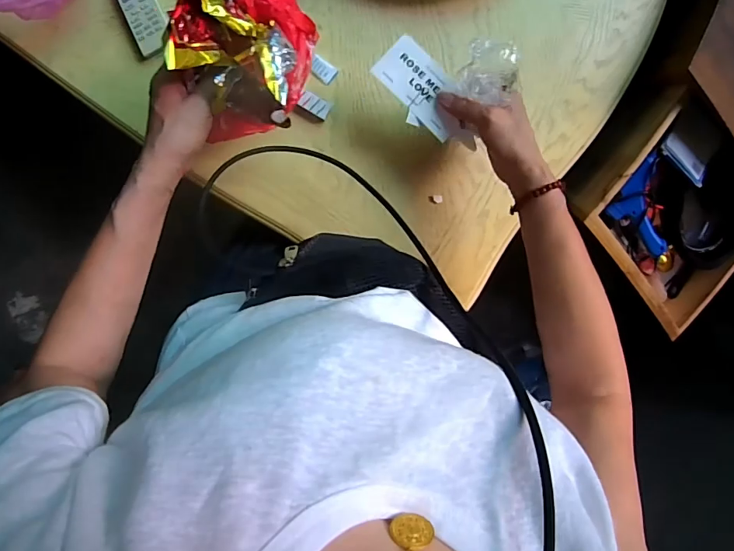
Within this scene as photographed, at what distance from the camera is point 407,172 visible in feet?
1.763

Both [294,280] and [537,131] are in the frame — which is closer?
[294,280]

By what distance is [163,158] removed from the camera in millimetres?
338

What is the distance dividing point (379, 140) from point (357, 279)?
202mm

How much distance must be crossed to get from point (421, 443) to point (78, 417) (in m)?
0.171

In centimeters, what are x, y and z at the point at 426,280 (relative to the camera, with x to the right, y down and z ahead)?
(5.0, 0.5, 40.2)

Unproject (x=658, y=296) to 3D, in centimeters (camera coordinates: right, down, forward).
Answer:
(39.9, 3.8, 55.9)

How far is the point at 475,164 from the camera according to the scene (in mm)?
537

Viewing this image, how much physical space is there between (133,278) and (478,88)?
0.345 metres

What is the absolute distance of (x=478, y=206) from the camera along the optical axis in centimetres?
54.9

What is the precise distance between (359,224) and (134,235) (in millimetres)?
270

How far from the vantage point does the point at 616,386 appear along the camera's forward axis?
359 millimetres

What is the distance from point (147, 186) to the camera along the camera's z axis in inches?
13.28

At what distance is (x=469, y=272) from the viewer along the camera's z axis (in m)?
0.572

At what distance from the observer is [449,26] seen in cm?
48.8

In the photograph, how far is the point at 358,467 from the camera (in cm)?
20.4

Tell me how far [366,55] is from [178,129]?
25.4 centimetres

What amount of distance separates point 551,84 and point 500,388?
0.405 m

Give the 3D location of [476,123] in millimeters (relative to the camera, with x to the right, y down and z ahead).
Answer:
(106, -134, 418)
